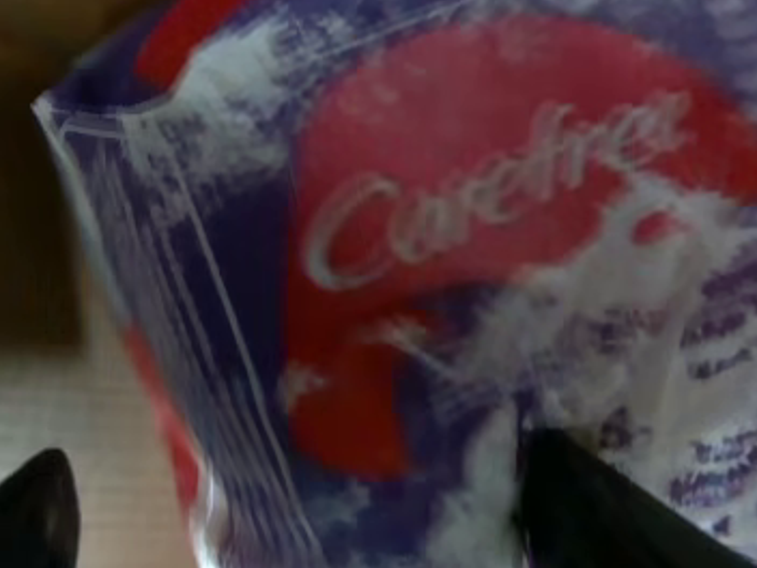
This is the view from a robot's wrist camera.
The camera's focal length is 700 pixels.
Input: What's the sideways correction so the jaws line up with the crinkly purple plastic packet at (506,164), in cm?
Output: 2.2cm to the right.
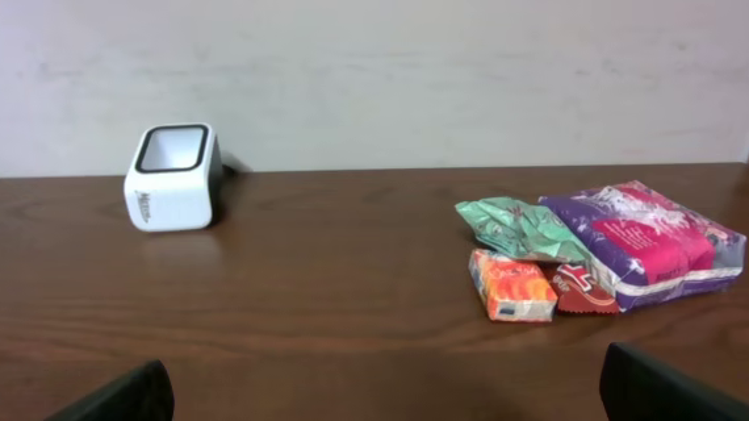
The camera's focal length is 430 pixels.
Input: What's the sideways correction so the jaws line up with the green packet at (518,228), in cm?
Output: 12.3cm to the right.
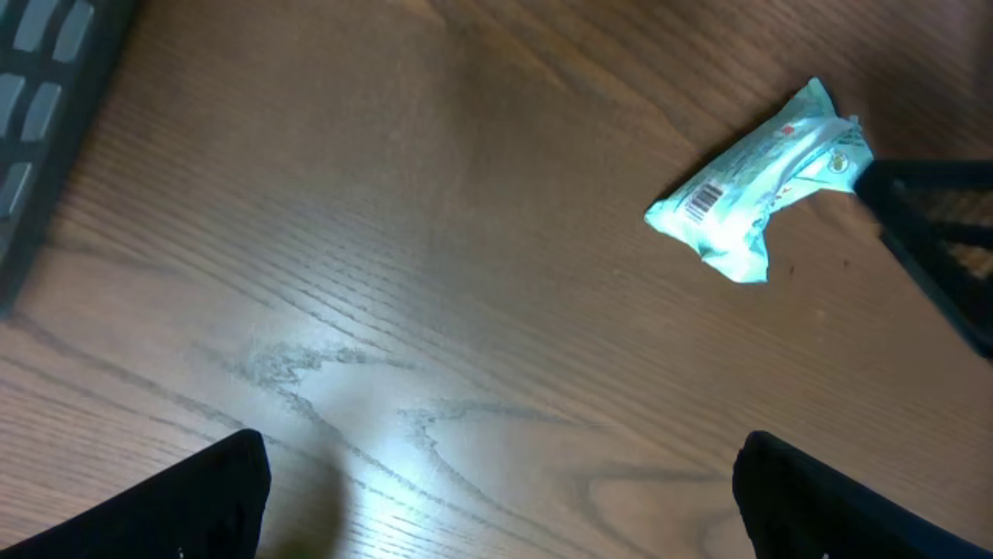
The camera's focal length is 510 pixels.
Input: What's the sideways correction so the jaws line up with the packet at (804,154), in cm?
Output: 15.9cm to the right.
